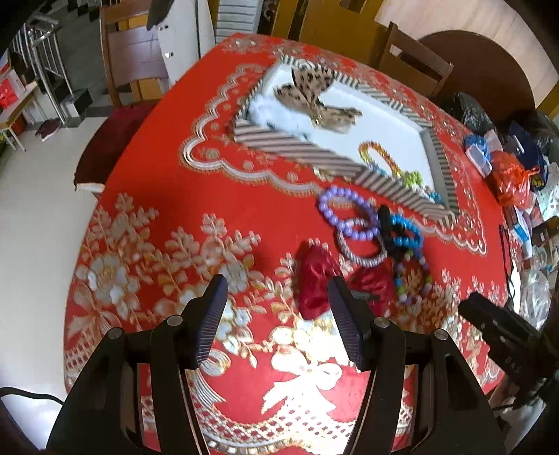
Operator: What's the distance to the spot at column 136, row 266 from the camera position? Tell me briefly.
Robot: Looks like 0.164 m.
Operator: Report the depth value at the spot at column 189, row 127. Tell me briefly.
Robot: Approximately 0.233 m.
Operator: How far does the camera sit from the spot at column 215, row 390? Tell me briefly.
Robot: The camera is 0.139 m from the spot at column 215, row 390.
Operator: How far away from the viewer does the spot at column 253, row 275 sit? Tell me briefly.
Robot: Somewhere near 0.184 m.
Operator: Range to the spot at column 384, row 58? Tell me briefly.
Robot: 0.613 m.
